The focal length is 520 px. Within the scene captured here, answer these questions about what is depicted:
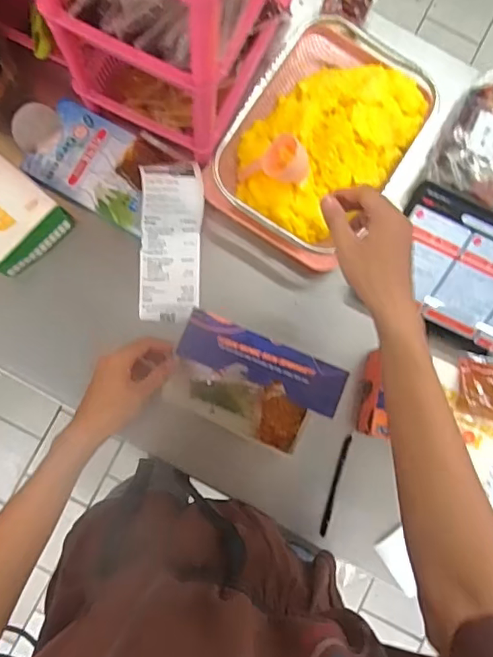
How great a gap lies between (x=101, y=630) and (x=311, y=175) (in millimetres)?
536

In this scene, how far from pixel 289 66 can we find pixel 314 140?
131mm

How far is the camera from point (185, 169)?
25.71 inches

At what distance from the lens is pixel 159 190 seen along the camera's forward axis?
0.634 metres

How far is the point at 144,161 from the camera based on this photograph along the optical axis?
0.664 m

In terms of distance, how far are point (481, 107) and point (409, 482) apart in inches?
20.45

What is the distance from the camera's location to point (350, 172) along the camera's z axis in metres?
0.656

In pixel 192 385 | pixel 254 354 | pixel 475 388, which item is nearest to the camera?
pixel 254 354

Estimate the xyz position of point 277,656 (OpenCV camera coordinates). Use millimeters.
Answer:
(20, 218, 346)

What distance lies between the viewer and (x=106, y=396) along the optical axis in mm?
566

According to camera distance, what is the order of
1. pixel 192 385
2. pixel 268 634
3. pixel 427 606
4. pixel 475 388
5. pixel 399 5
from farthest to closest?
pixel 399 5 → pixel 192 385 → pixel 475 388 → pixel 427 606 → pixel 268 634

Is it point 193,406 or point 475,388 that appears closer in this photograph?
point 475,388

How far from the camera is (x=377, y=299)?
0.473 metres

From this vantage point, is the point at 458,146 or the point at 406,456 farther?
the point at 458,146

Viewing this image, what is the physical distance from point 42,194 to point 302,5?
45.2 centimetres

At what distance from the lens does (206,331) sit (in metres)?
0.524

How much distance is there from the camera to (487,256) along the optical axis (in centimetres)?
63.0

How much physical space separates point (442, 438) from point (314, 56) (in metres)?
0.551

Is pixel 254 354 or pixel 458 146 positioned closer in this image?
pixel 254 354

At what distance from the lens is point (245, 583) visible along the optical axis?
49.9cm

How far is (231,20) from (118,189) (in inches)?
9.95

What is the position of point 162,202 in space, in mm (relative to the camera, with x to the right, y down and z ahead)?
(-105, -157, 642)

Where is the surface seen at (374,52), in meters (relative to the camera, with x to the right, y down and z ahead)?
(0.170, -0.366, 0.688)
